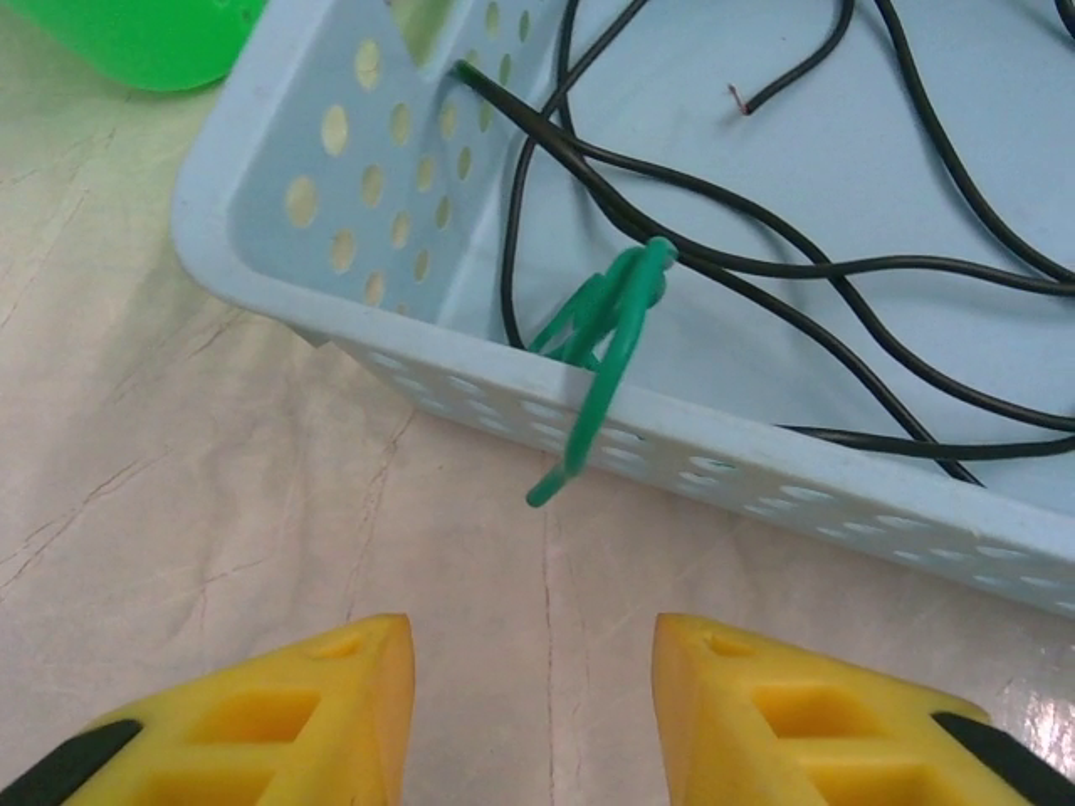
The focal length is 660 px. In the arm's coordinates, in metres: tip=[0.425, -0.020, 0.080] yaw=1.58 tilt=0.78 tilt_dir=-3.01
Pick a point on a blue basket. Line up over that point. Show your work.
Blue basket: at (380, 195)
Spot straight below the gripper: (564, 643)
Offset right in the image: about -0.032 m
Offset up in the image: about 0.087 m
Image right, in the arm's axes = (cos(yaw), sin(yaw)) = (cos(1.58), sin(1.58)) = (-0.009, 1.000)
Image up, in the arm's axes = (-sin(yaw), cos(yaw)) = (-1.000, -0.009)
Move = offset right * image right + offset up * image up = -0.032 * (-0.009, 1.000) + 0.087 * (-1.000, -0.009) = (-0.087, -0.033) m
Target = tip + move = (0.425, -0.020) + (-0.087, -0.033) = (0.338, -0.053) m
Length of the move = sqrt((-0.087)^2 + (-0.033)^2) = 0.093 m
Lined up before the move (within 0.02 m)? 0.093 >= 0.02, so no
